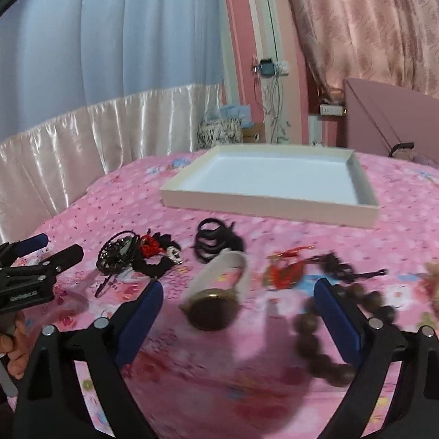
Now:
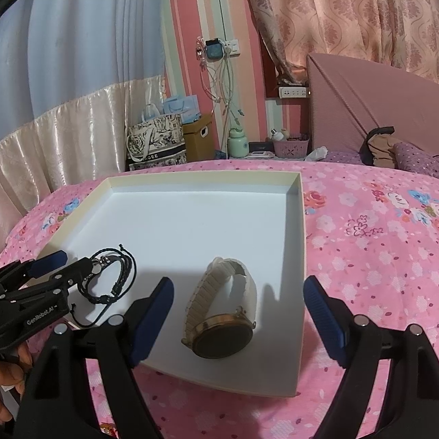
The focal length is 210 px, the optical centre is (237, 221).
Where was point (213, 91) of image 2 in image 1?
[265, 104]
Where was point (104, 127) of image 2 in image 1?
[182, 118]
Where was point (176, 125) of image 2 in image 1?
[238, 127]
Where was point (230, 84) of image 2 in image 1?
[279, 99]
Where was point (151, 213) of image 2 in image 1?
[261, 166]
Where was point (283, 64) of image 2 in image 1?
[324, 85]
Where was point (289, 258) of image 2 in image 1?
[354, 185]
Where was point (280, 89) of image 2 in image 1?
[321, 107]
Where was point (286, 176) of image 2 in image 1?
[345, 153]
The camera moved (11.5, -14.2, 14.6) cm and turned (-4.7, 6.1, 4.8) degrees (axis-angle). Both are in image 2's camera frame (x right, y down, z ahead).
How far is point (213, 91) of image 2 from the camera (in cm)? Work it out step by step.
Same point in image 1: (265, 104)
Lens distortion: too large to triangulate
Depth ~ 97.9 cm
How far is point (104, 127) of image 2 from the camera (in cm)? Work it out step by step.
Same point in image 1: (182, 118)
Lens distortion: too large to triangulate
Depth ~ 56.6 cm
